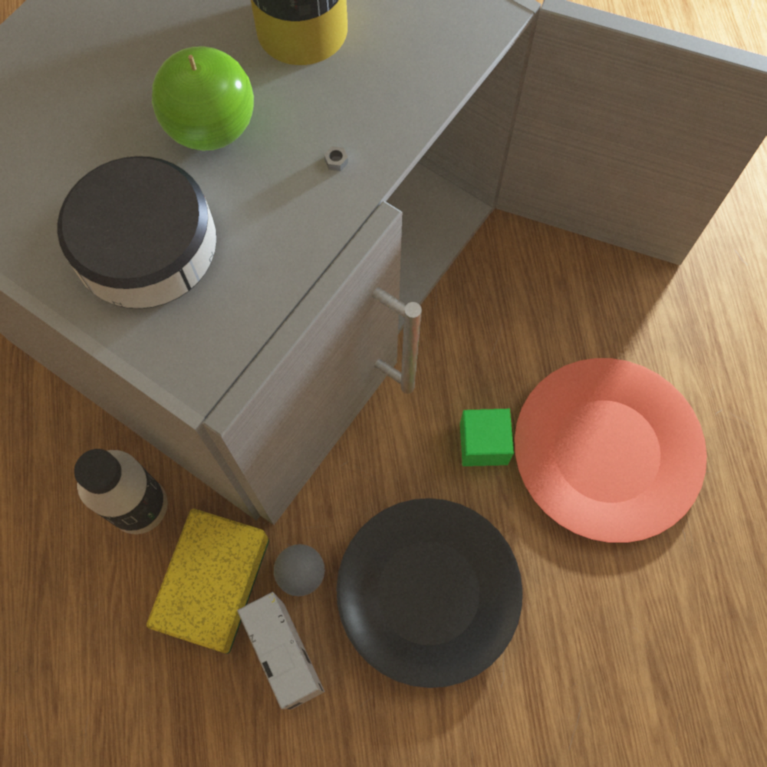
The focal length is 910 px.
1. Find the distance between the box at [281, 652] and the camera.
about 63.8cm
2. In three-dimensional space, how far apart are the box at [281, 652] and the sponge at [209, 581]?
about 9.4cm
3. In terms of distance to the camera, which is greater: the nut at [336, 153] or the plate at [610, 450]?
the plate
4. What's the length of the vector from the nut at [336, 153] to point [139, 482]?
about 28.5cm
